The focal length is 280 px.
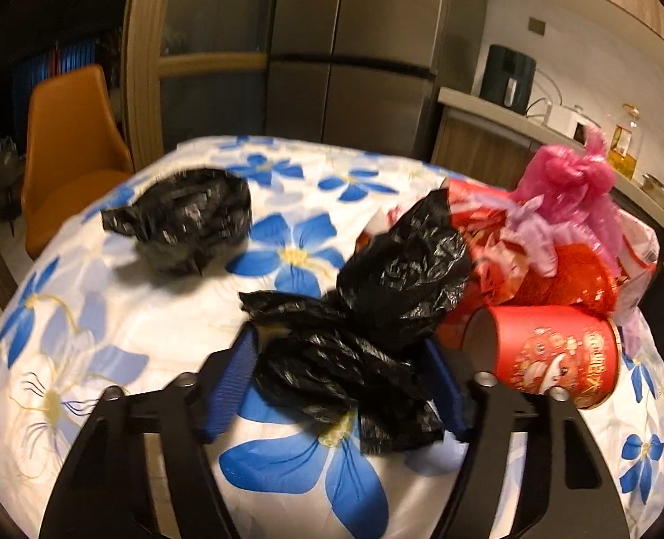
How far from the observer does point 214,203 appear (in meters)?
0.140

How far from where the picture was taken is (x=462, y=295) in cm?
9.5

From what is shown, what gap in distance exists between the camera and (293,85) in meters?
0.899

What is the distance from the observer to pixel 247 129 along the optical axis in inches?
44.41

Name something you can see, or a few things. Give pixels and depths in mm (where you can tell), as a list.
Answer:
- crumpled black bag (348, 357): 100 mm
- orange chair (71, 149)

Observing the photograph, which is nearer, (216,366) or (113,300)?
(216,366)

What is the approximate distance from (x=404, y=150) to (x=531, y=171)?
2.306 ft

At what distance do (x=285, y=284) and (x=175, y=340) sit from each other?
0.253ft

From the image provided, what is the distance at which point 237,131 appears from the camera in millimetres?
1088

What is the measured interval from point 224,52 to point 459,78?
966 millimetres

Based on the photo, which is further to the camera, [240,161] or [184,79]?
[184,79]

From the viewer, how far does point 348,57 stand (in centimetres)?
71.6

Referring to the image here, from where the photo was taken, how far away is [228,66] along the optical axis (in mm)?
830

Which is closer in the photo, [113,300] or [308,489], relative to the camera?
[308,489]

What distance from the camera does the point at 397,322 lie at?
0.094 metres

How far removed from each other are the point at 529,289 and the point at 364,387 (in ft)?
0.376

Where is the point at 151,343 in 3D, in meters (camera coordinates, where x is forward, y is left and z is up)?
(0.121, 0.096, -0.040)

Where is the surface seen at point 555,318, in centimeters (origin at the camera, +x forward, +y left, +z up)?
(10.3, -11.1, -2.6)
